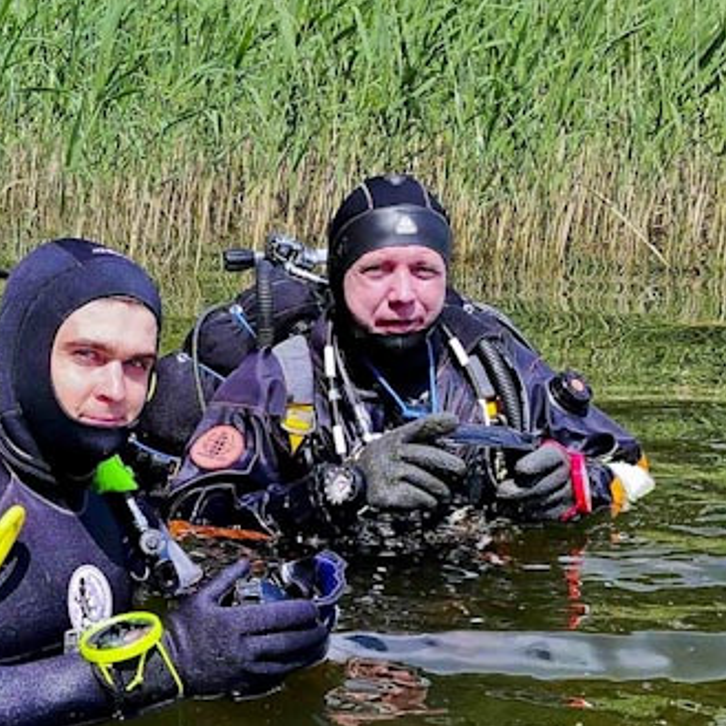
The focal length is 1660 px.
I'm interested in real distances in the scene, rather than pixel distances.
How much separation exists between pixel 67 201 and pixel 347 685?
6.12m

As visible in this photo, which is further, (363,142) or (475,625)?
(363,142)

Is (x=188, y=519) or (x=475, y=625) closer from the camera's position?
(x=475, y=625)

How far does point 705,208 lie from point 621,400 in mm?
3356

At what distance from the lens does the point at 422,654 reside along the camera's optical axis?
3.68m

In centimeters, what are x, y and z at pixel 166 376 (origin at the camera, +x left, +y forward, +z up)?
(63, 533, -4)

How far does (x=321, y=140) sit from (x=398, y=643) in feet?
17.1

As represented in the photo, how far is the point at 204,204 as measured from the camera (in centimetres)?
897

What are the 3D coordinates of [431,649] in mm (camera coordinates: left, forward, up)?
(-153, 3710, -645)

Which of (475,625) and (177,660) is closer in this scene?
(177,660)

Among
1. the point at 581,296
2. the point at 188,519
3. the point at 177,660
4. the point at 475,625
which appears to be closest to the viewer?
the point at 177,660

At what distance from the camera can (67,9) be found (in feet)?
29.2

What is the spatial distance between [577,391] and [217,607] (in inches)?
71.1

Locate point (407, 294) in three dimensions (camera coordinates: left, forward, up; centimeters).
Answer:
(-12, 452, 18)

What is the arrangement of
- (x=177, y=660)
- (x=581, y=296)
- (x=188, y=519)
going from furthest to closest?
(x=581, y=296) > (x=188, y=519) > (x=177, y=660)

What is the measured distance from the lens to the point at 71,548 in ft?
10.4

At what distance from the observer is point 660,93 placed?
29.2 ft

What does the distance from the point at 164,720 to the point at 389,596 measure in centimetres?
98

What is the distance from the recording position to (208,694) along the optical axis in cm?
313

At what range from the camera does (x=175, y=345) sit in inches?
277

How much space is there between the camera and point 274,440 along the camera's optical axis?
4574 millimetres

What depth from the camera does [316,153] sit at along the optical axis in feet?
29.0

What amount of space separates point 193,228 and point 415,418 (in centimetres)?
461
